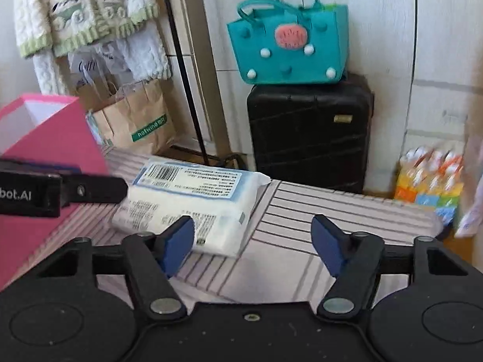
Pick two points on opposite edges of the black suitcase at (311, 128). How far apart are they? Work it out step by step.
True size ~ 33.4 cm
Edges: (249, 121), (369, 135)
Size in the image = sqrt((369 - 249)**2 + (135 - 121)**2) = 121 px
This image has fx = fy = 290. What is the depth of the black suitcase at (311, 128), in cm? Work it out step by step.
Depth = focal length * true size / size in the image = 290 * 33.4 / 121 = 80.0 cm
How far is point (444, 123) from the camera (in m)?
0.812
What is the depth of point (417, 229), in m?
0.217
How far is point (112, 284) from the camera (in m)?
0.206
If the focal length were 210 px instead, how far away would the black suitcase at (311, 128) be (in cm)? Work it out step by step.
Depth = focal length * true size / size in the image = 210 * 33.4 / 121 = 58.0 cm
